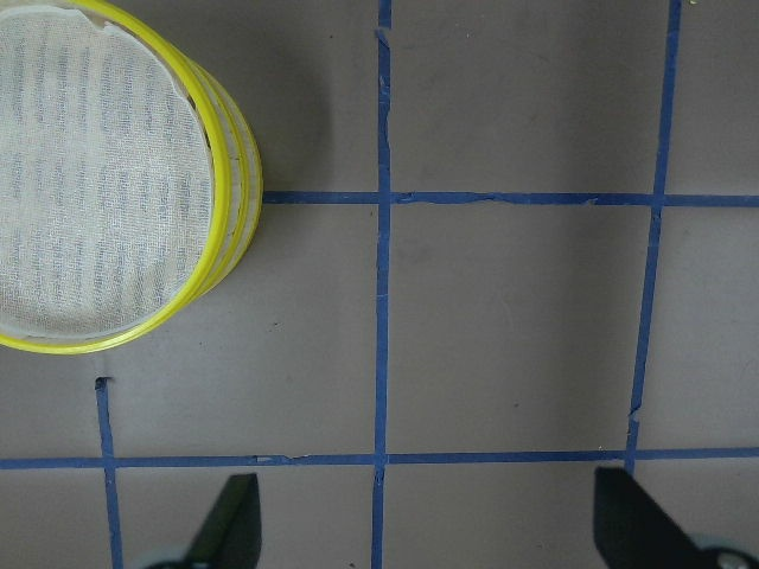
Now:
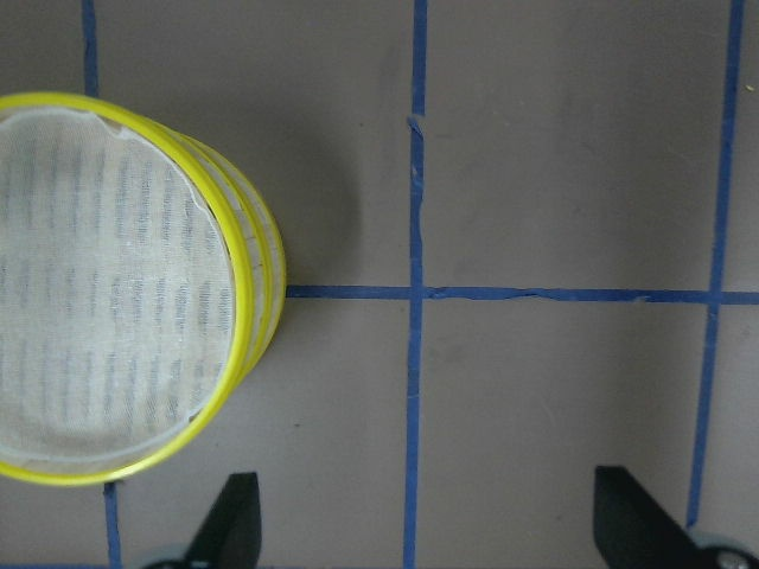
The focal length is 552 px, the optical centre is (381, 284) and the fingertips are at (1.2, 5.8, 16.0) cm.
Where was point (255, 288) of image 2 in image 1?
[232, 176]
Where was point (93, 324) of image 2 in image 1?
[82, 211]
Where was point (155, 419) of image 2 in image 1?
[143, 300]
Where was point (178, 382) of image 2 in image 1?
[163, 265]
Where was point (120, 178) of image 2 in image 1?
[104, 73]
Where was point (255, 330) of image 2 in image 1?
[233, 217]
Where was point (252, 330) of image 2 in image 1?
[229, 215]
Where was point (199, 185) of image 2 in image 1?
[180, 74]
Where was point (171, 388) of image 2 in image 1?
[157, 271]
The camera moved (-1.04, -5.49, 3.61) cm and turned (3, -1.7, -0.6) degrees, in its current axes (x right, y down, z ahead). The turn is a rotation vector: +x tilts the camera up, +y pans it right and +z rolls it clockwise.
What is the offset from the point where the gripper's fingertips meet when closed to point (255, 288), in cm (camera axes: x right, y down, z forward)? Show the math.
In image 1: (232, 176)
Lens distortion: small
Corrected for the turn = (232, 176) rotated by (-3, 1.7, 0.6) degrees = (252, 205)
Parallax in y = 205 - 288 = -83 px
Pixels from centre = 205 - 284 = -79 px
Depth = (focal length × move down - pixels from centre × move ahead) / parallax = (552 × (-5.49) - (-79) × 3.61) / (-83) = (-3030.48 - (-285.19)) / (-83) = -2745.29 / (-83) = 33.1 cm
Right of the camera = (x - centre x) × depth / focal length = (255 - 381) × 33.1 / 552 = -7.6 cm
Down from the camera = (y - centre y) × depth / focal length = (288 - 284) × 33.1 / 552 = 0.2 cm
Offset = (right, down, depth) - fingertips = (-7.6, 0.2, 33.1) - (1.2, 5.8, 16.0) = (-8.8, -5.6, 17.1) cm
Between the fingers? no
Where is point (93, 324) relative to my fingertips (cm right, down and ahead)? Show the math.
In image 1: (82, 211)
Lens distortion: small
Corrected for the turn = (82, 211) rotated by (-3, 1.7, 0.6) degrees = (105, 238)
Parallax in y = 238 - 324 = -86 px
Pixels from centre = 238 - 284 = -46 px
Depth = (focal length × move down - pixels from centre × move ahead) / parallax = (552 × (-5.49) - (-46) × 3.61) / (-86) = (-3030.48 - (-166.06)) / (-86) = -2864.42 / (-86) = 33.3 cm
Right of the camera = (x - centre x) × depth / focal length = (93 - 381) × 33.3 / 552 = -17.4 cm
Down from the camera = (y - centre y) × depth / focal length = (324 - 284) × 33.3 / 552 = 2.4 cm
Offset = (right, down, depth) - fingertips = (-17.4, 2.4, 33.3) - (1.2, 5.8, 16.0) = (-18.6, -3.4, 17.3) cm
Between the fingers? no
